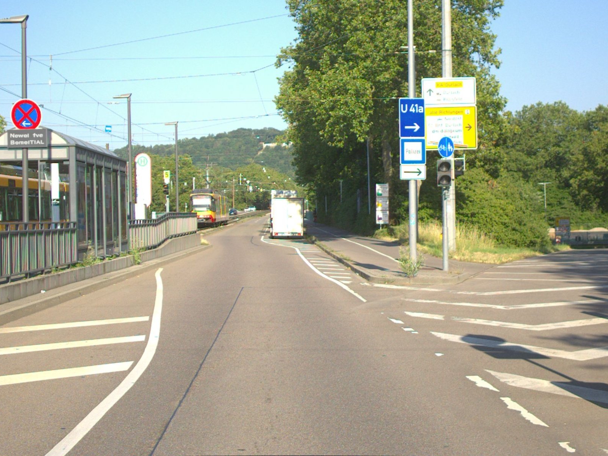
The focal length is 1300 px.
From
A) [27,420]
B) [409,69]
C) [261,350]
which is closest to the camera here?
[27,420]

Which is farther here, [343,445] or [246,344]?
[246,344]

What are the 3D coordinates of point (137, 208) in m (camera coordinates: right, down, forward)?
(-4.56, -0.54, 35.64)

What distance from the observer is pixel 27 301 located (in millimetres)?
20768

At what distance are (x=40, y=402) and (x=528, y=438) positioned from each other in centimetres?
432

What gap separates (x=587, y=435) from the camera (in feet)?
31.5

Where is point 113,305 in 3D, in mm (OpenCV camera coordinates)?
(-3517, 1420, 23964)

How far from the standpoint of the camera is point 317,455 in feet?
28.8

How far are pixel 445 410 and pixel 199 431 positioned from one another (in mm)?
2250

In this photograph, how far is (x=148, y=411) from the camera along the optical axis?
428 inches

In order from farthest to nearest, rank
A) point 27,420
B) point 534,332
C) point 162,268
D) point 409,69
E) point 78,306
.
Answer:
point 409,69 > point 162,268 > point 78,306 > point 534,332 > point 27,420

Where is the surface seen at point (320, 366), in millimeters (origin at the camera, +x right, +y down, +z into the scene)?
(186, 1521, 14410)

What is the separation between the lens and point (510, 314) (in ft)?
73.0

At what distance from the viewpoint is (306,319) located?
21.2 metres

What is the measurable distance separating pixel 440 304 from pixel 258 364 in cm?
1090

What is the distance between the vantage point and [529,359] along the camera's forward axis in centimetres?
1502

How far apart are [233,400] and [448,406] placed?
1.91 m

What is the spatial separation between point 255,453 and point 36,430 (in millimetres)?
1930

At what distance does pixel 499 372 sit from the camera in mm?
13738

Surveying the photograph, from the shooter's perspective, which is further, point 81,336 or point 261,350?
point 81,336

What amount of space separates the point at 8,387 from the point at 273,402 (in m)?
2.68

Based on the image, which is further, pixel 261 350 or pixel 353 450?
pixel 261 350

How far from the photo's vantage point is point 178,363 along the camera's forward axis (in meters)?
14.7
